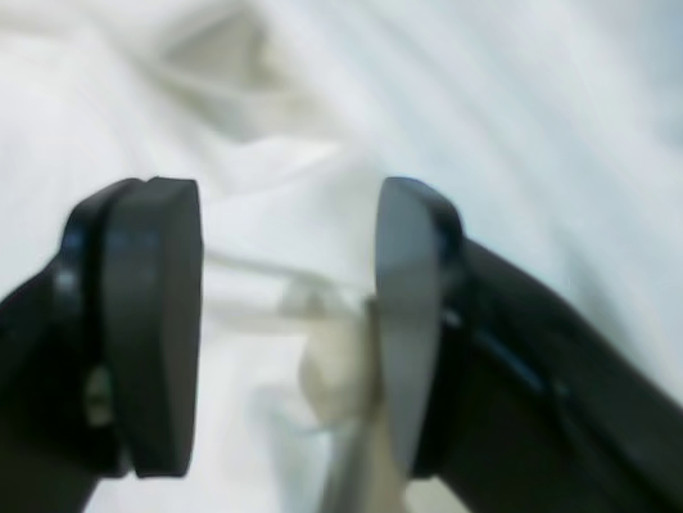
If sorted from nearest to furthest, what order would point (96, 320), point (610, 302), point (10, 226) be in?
1. point (96, 320)
2. point (610, 302)
3. point (10, 226)

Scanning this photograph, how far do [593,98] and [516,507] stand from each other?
125 mm

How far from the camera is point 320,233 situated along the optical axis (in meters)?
0.186

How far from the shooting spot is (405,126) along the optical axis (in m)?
0.186

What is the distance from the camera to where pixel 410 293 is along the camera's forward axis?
98 millimetres

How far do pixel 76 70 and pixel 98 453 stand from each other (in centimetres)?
16.6

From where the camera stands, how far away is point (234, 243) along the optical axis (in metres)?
0.188

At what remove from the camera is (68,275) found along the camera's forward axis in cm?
8.2

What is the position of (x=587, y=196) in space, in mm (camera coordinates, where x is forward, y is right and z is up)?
(171, 59, 14)

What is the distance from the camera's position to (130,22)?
21.3 centimetres

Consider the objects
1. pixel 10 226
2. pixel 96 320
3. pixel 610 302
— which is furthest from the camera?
pixel 10 226

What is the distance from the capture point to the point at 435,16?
0.618 ft

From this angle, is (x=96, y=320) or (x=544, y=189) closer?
(x=96, y=320)

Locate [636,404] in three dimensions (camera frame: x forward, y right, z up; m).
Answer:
(0.067, 0.028, -0.014)

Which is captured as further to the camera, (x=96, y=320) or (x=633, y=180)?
(x=633, y=180)

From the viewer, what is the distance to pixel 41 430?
0.254 ft

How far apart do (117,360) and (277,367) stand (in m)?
0.107

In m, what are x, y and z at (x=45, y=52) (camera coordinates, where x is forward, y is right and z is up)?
(0.228, -0.097, 0.067)

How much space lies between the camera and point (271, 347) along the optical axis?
19.0 cm

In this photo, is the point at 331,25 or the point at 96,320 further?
the point at 331,25

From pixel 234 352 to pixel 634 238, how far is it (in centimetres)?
10.6
